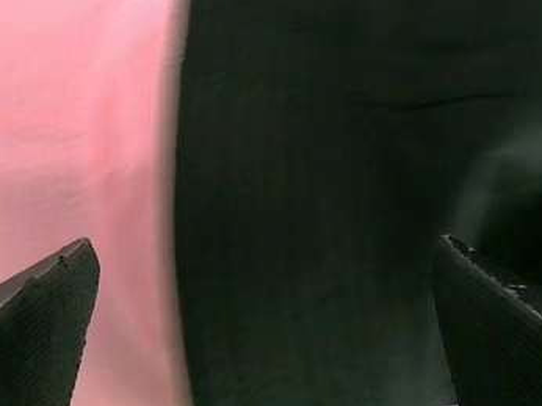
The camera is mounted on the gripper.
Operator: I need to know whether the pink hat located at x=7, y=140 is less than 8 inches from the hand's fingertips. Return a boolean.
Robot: True
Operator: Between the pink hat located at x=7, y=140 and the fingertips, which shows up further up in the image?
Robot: The pink hat located at x=7, y=140
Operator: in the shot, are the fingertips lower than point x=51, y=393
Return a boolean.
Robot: False
